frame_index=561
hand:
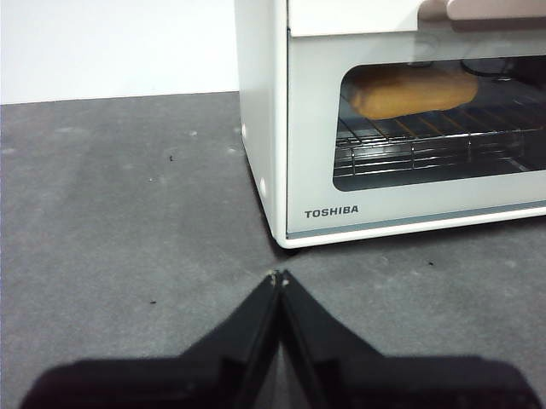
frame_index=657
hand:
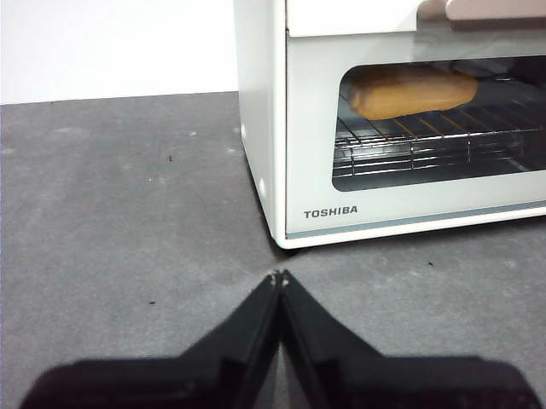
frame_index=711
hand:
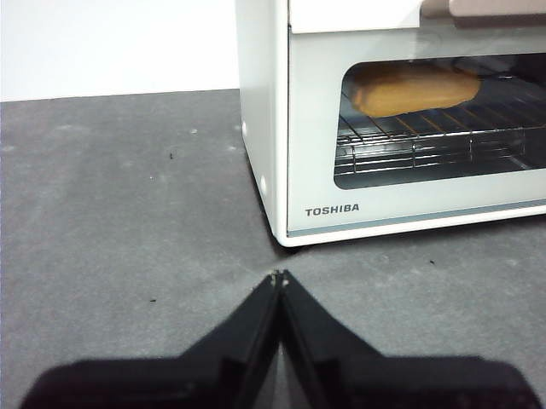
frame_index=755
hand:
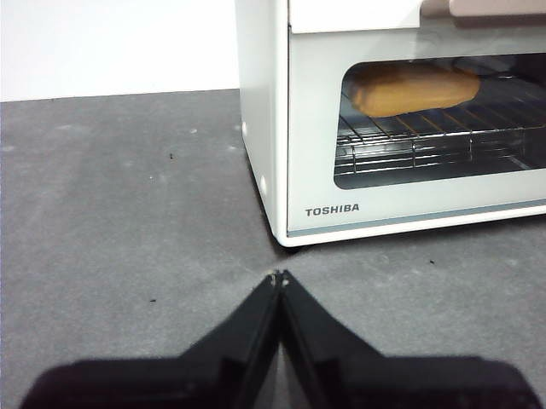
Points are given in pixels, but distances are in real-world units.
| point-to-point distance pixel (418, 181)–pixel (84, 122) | 49.9 centimetres |
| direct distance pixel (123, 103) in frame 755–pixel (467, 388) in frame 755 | 68.9 centimetres |
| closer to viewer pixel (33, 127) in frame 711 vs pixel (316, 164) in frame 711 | pixel (316, 164) in frame 711 |
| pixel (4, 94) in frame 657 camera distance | 66.0 centimetres |
